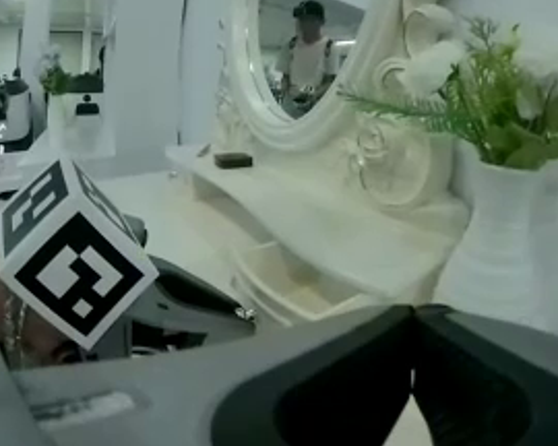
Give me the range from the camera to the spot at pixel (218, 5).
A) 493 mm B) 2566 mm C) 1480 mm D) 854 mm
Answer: D) 854 mm
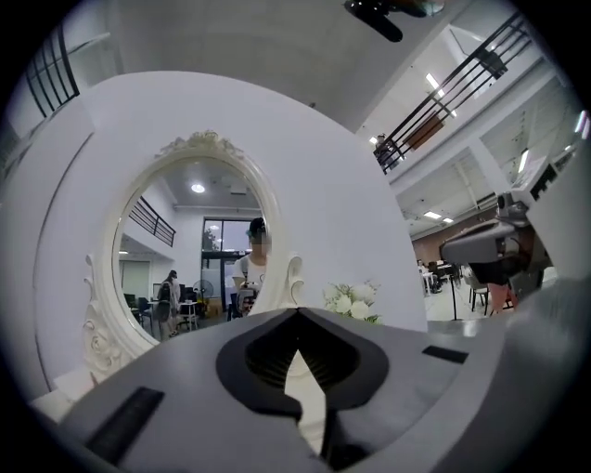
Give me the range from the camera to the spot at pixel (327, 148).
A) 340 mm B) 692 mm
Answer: B) 692 mm
